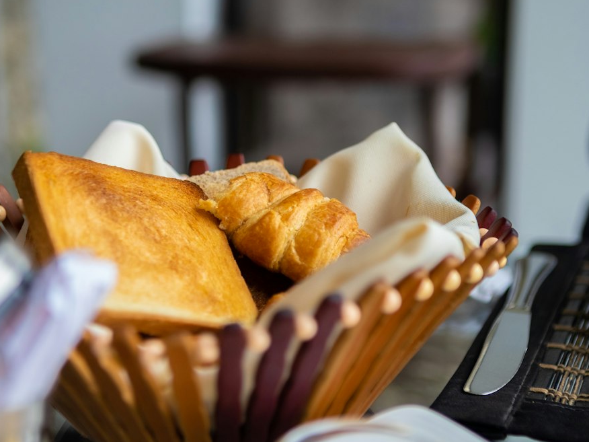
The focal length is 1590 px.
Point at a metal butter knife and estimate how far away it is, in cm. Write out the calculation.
Position in the image: (509, 327)
Opposite edges: (481, 395), (542, 253)
Size in pixels = √((542 - 481)² + (395 - 253)²) = 155 px
Physical size ≈ 8.6 cm
Depth = focal length × physical size / size in pixels = 1590 × 8.6 / 155 = 88.2 cm
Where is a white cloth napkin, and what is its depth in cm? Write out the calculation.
Position in the image: (362, 187)
Opposite edges: (89, 148), (477, 239)
Size in pixels = √((477 - 89)² + (239 - 148)²) = 399 px
Physical size ≈ 22.7 cm
Depth = focal length × physical size / size in pixels = 1590 × 22.7 / 399 = 90.5 cm
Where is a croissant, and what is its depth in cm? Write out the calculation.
Position in the image: (284, 223)
Opposite edges: (200, 201), (362, 241)
Size in pixels = √((362 - 200)² + (241 - 201)²) = 167 px
Physical size ≈ 8.9 cm
Depth = focal length × physical size / size in pixels = 1590 × 8.9 / 167 = 84.7 cm
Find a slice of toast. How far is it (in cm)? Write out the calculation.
Position in the image: (136, 241)
Opposite edges: (19, 162), (253, 319)
Size in pixels = √((253 - 19)² + (319 - 162)²) = 282 px
Physical size ≈ 14.5 cm
Depth = focal length × physical size / size in pixels = 1590 × 14.5 / 282 = 81.8 cm
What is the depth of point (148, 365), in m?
0.70
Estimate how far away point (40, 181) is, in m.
0.83
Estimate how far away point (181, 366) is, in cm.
69.9
